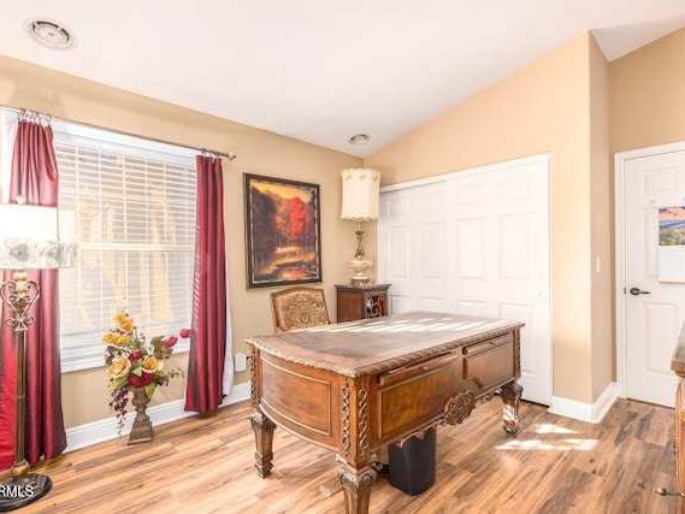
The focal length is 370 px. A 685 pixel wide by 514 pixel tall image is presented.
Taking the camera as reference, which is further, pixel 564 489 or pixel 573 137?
pixel 573 137

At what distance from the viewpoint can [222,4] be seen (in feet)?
6.83

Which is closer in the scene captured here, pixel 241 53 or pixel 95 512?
pixel 95 512

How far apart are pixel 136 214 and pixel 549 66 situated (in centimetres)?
351

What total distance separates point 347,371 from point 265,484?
3.70ft

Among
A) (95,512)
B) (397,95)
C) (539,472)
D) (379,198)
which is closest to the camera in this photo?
(95,512)

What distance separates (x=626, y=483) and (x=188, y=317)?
309 centimetres

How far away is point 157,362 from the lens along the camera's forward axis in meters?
2.55

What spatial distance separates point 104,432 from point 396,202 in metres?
3.42

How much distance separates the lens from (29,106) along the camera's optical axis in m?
2.28

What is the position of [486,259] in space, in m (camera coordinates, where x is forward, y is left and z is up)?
(3.52, -1.36, -0.02)

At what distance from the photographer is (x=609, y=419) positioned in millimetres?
2919

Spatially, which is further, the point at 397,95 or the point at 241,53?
the point at 397,95

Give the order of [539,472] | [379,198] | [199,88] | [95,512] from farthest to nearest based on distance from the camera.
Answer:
[379,198], [199,88], [539,472], [95,512]

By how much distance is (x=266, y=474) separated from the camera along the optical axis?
2.15 m

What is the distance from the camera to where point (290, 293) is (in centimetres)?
305

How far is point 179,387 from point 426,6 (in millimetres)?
3268

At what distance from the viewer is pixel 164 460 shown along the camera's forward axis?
7.62ft

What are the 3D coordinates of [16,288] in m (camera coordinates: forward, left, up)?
(1.95, 1.76, -0.17)

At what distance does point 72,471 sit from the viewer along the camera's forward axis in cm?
218

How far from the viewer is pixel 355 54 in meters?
2.70

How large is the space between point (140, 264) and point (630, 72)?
4410 mm

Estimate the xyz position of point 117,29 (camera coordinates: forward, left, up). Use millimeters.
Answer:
(2123, 1316, 1329)
